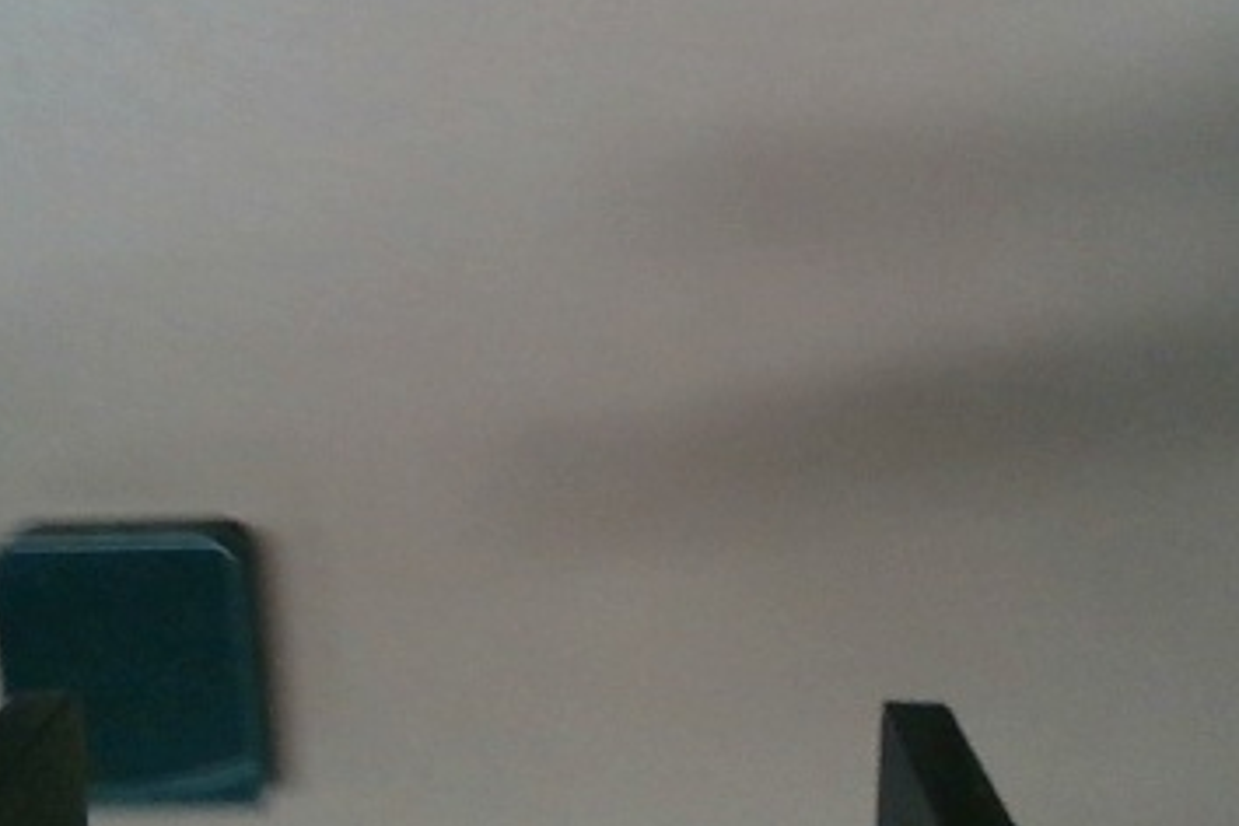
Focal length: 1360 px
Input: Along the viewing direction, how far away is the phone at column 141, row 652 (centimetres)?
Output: 37.9 centimetres
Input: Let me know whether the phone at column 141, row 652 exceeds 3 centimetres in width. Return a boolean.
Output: True
